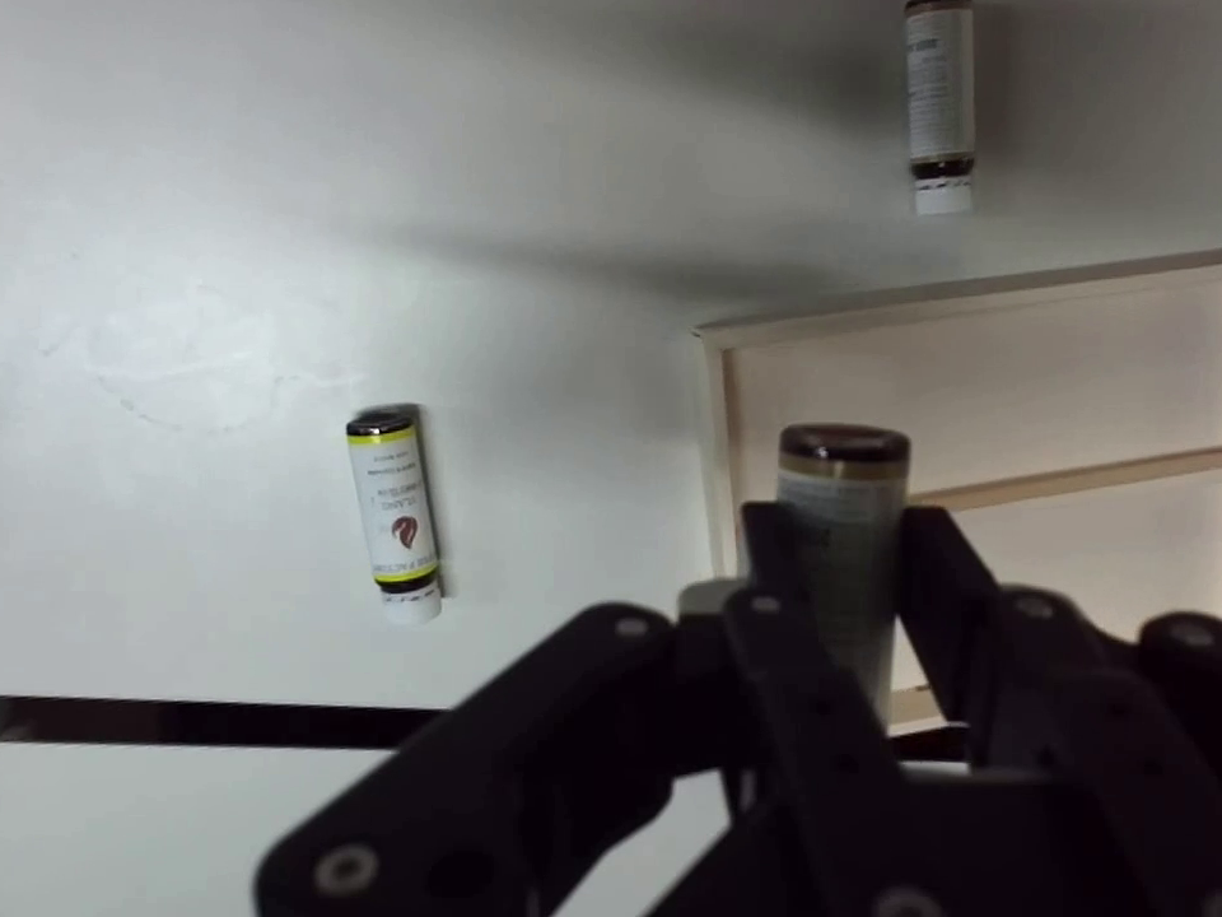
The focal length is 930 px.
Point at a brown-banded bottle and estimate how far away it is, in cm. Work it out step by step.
Pixel: (941, 96)
Endpoints: (907, 108), (973, 106)
Size in pixels = sqrt((973 - 907)**2 + (108 - 106)**2) = 66 px
Real size ~ 2.4 cm
Distance from the camera = focal length * real size / size in pixels = 930 * 2.4 / 66 = 33.8 cm
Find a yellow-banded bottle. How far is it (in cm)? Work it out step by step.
Pixel: (393, 508)
Endpoints: (362, 519), (434, 509)
Size in pixels = sqrt((434 - 362)**2 + (519 - 509)**2) = 73 px
Real size ~ 2.6 cm
Distance from the camera = focal length * real size / size in pixels = 930 * 2.6 / 73 = 33.1 cm
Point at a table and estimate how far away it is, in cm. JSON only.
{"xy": [178, 280], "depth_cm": 32.8}
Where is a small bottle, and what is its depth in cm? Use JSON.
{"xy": [840, 586], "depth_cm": 16.2}
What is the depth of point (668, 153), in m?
0.351
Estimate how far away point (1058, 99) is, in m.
0.378
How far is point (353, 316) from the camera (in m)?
0.343
